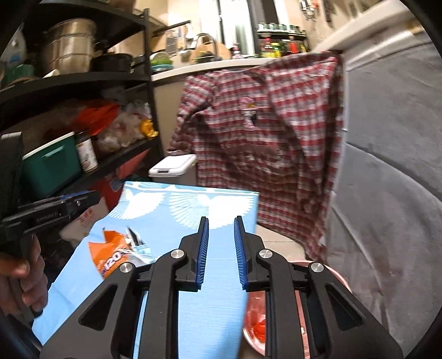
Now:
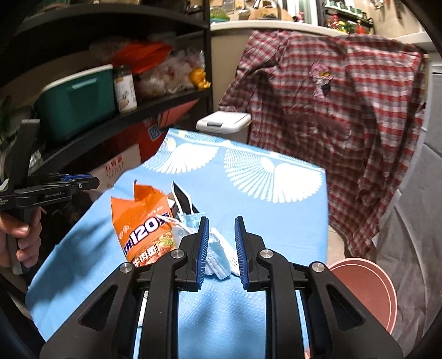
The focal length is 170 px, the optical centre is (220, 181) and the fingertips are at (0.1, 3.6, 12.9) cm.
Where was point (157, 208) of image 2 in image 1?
[120, 245]
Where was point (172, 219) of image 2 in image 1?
[128, 250]
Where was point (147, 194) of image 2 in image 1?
[113, 237]
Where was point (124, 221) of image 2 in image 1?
[100, 257]
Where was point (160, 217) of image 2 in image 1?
[122, 251]
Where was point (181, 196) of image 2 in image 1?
[132, 235]
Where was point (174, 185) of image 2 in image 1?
[128, 228]
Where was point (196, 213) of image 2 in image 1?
[143, 244]
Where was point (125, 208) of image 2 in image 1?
[99, 248]
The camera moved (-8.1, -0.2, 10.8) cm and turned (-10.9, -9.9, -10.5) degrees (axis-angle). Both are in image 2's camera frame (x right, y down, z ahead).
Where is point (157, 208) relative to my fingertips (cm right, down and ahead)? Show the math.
In image 1: (120, 245)
Lens distortion: too large to triangulate
Depth ≈ 24.3 cm
Right of the camera ≈ -9.6 cm
Down from the camera ≈ 4.1 cm
Offset = (right, down, depth) − fingertips = (-9.6, 4.1, 24.3) − (0.1, 3.6, 12.9) = (-9.7, 0.5, 11.4) cm
Between the fingers? no
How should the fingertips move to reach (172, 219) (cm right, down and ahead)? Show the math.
In image 1: (128, 250)
Lens distortion: too large to triangulate
Depth ≈ 20.5 cm
Right of the camera ≈ -6.2 cm
Down from the camera ≈ 4.8 cm
Offset = (right, down, depth) − fingertips = (-6.2, 4.8, 20.5) − (0.1, 3.6, 12.9) = (-6.3, 1.2, 7.6) cm
Between the fingers? no
